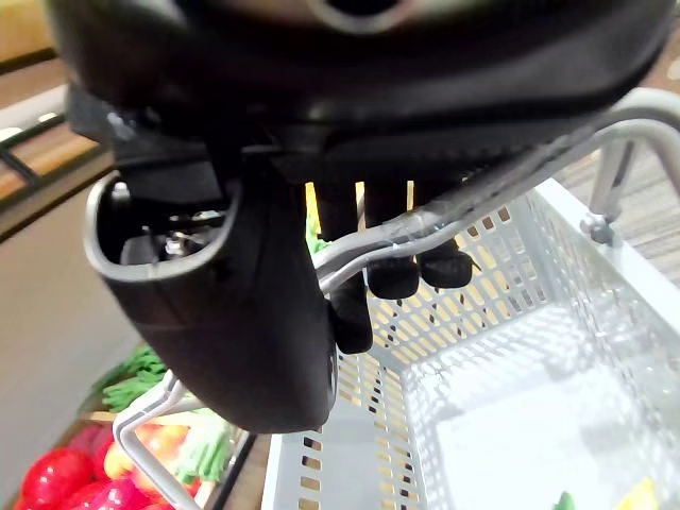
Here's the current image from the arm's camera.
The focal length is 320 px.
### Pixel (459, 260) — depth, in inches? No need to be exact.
5 in

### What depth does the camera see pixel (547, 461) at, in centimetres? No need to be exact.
28 cm

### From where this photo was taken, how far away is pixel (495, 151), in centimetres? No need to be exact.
6 cm

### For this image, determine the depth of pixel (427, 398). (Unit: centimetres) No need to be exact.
37 cm

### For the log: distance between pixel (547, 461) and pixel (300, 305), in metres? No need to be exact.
0.32 m

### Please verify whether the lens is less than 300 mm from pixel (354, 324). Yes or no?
yes

